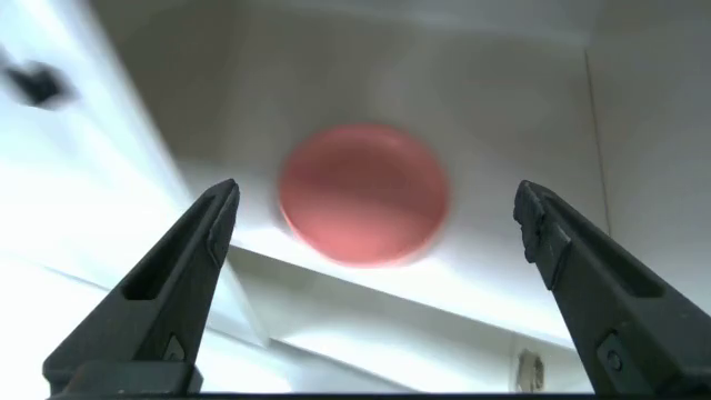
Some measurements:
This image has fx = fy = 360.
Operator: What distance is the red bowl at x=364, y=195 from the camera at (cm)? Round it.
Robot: around 34 centimetres
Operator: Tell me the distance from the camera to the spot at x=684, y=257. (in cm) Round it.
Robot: around 24 centimetres
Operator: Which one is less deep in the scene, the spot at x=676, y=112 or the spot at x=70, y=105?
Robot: the spot at x=70, y=105
